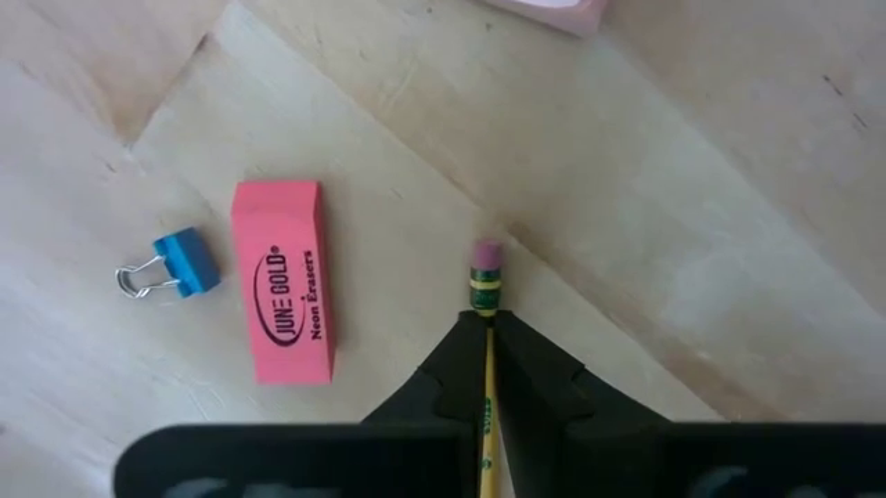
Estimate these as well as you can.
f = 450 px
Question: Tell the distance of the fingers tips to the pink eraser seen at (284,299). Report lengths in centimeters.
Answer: It measures 5 cm.

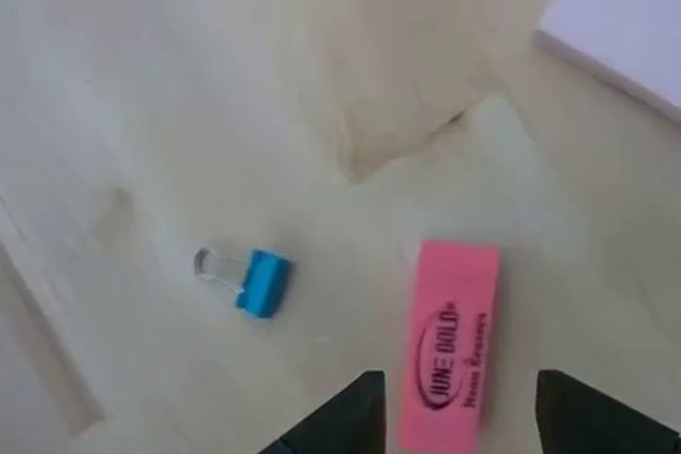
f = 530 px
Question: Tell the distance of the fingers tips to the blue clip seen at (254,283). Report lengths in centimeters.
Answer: It measures 6 cm.

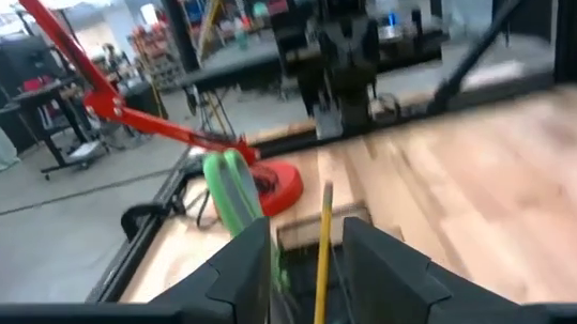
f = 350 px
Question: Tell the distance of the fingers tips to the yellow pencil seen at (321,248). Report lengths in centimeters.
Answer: It measures 17 cm.

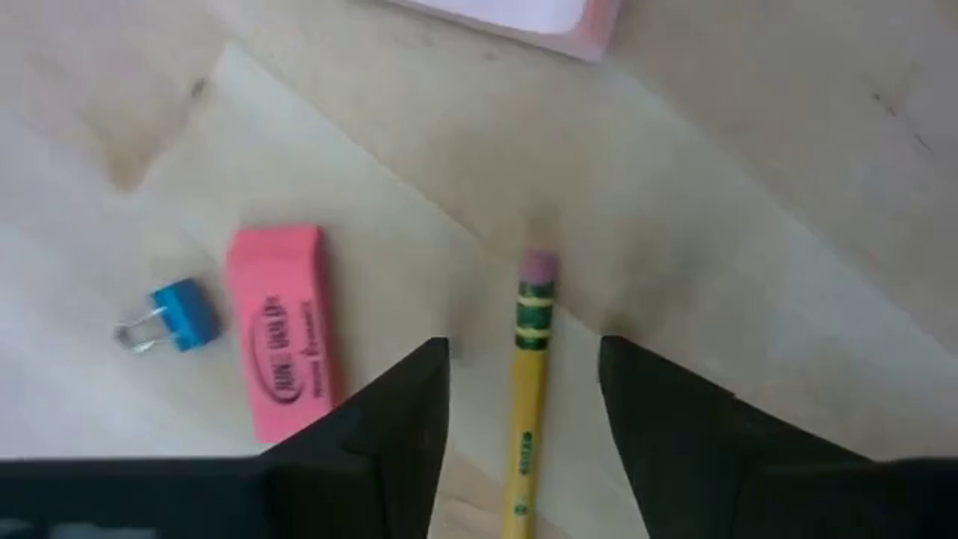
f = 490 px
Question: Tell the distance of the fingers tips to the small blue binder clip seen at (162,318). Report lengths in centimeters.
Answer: It measures 8 cm.

